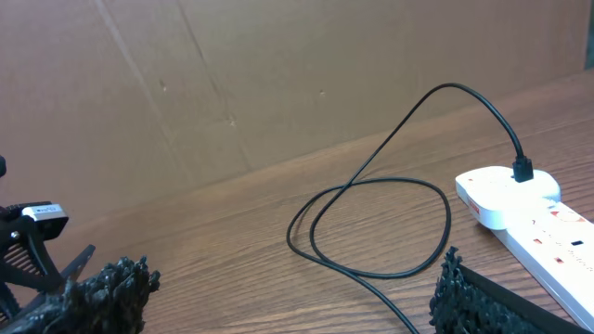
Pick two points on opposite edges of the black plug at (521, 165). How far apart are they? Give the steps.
Physical size ≈ 2.1 cm
Endpoints: (520, 157), (525, 180)
Size in the image = √((525 − 520)² + (180 − 157)²) = 24 px
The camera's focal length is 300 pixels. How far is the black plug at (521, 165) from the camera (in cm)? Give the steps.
Distance = focal length × physical size / size in the image = 300 × 2.1 / 24 = 26.2 cm
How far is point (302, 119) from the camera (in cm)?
61.0
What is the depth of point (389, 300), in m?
0.259
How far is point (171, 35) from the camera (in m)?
0.555
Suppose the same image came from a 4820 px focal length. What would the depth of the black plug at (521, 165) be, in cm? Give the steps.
Distance = focal length × physical size / size in the image = 4820 × 2.1 / 24 = 421.8 cm
